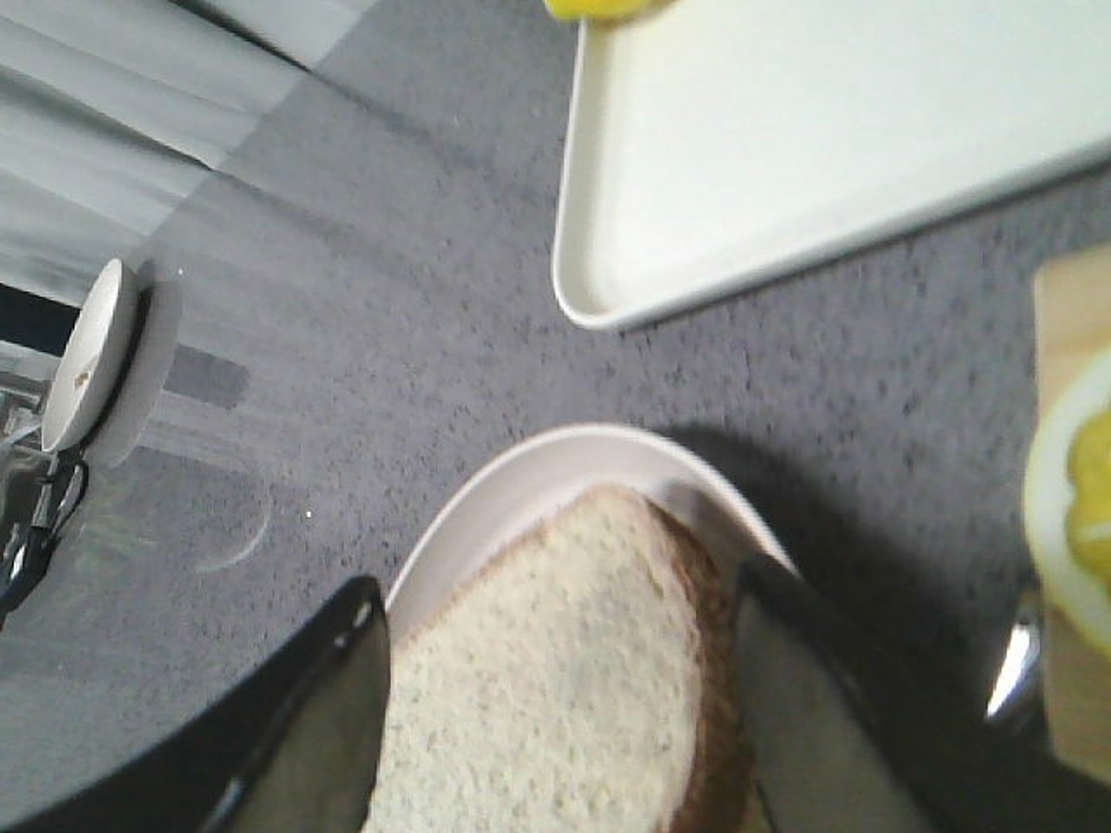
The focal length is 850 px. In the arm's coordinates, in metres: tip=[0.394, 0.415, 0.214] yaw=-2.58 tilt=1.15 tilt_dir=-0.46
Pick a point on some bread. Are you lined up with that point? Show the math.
Bread: pixel (565, 701)
Where the gripper would land, going straight down: (945, 711)
Gap right in the image ≈ -0.055 m
Gap up in the image ≈ 0.005 m
Image right, in the arm's axes = (cos(yaw), sin(yaw)) = (cos(-2.58), sin(-2.58)) = (-0.846, -0.533)
Image up, in the arm's axes = (-sin(yaw), cos(yaw)) = (0.533, -0.846)
Move = gap right × image right + gap up × image up = -0.055 × (-0.846, -0.533) + 0.005 × (0.533, -0.846) = (0.049, 0.025) m
Goal = tip + move = (0.394, 0.415) + (0.049, 0.025) = (0.443, 0.440) m
Length of the move = √(0.049² + 0.025²) = 0.055 m
Lined up (within 0.02 m)? 0.055 ≥ 0.02, so no
